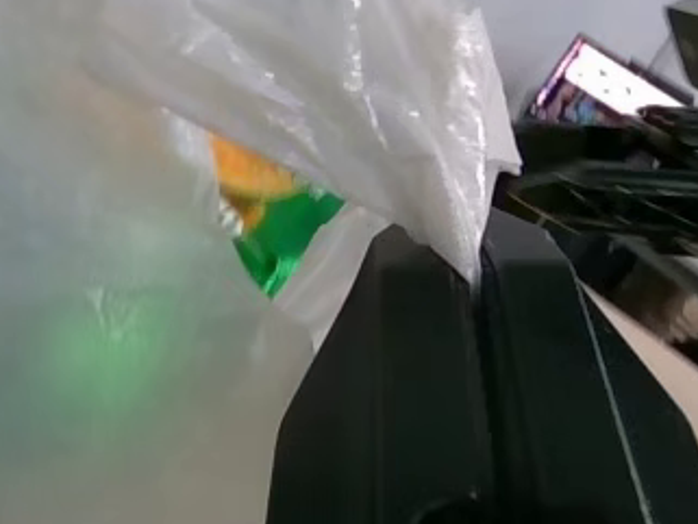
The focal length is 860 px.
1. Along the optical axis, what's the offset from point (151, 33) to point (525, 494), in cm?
-3.2cm.
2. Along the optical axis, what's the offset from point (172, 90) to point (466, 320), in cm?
-2.1cm.
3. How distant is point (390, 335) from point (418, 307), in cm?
0.5cm.
